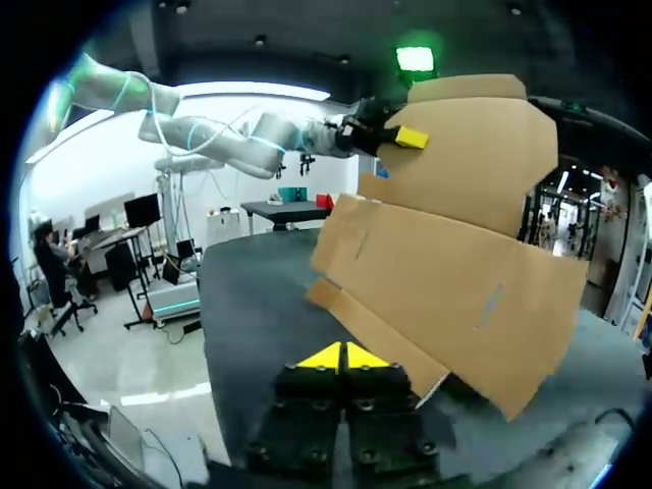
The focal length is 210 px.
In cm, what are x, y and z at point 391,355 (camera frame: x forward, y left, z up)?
(21.9, -5.7, -10.4)

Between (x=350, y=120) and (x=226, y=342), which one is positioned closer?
(x=226, y=342)

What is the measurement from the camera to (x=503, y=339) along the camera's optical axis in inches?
5.37

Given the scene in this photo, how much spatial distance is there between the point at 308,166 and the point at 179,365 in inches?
64.81

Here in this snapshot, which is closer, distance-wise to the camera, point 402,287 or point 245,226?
point 402,287

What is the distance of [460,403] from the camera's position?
152mm

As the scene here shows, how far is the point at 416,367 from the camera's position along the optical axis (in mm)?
194

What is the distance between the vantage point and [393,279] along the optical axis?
0.254m

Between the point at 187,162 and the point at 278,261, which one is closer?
the point at 278,261

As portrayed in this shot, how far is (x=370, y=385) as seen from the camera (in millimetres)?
70

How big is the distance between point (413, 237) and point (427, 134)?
0.148 m

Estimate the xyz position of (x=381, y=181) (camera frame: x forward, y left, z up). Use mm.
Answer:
(294, -59, 117)

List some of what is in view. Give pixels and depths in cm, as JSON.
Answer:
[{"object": "cardboard", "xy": [458, 285], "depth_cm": 19.1}]

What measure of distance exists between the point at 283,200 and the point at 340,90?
2499 mm

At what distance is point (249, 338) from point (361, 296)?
158 mm

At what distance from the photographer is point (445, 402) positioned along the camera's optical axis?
15.7 cm

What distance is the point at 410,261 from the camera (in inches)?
9.57

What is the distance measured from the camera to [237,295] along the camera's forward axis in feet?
1.108
